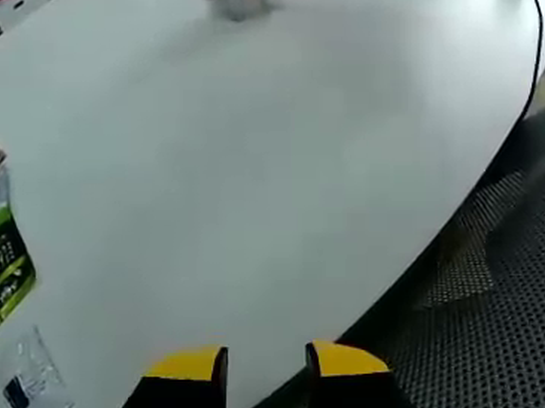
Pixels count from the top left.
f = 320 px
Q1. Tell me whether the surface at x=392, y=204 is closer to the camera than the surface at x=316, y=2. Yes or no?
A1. yes

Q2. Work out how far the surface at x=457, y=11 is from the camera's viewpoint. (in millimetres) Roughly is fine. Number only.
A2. 307

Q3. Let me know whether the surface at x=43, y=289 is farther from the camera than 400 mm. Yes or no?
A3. no

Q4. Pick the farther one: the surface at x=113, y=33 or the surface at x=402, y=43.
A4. surface at x=113, y=33

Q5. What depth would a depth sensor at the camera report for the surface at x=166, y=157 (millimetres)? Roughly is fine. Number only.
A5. 202

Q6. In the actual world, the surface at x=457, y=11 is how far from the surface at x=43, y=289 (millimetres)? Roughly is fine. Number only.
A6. 525

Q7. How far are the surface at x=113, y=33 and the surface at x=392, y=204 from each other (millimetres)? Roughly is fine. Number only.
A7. 399

